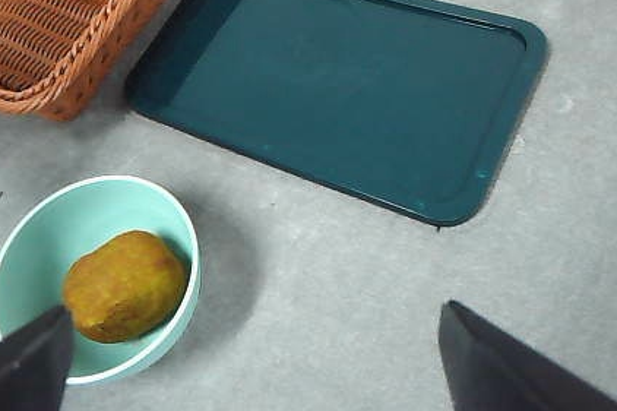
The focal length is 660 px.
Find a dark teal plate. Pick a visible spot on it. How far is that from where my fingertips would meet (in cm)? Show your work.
Where the fingertips would meet: pixel (261, 324), depth ~ 12.3 cm
Dark teal plate: pixel (345, 79), depth ~ 45.7 cm
Ahead = object depth - fingertip depth = 45.7 - 12.3 = 33.4 cm
Right of the fingertips ~ 6.1 cm
Down from the fingertips ~ -9.0 cm
Distance = sqrt(ahead**2 + right**2 + down**2) = sqrt(33.4**2 + 6.1**2 + (-9.0)**2) = 35.1 cm
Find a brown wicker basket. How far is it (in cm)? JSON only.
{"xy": [25, 8], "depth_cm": 55.0}
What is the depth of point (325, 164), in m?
0.425
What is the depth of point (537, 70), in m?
0.428
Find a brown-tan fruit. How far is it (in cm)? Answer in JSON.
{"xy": [125, 284], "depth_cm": 36.6}
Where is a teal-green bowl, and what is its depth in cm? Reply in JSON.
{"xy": [22, 256], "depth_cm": 38.2}
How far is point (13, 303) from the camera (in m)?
0.372
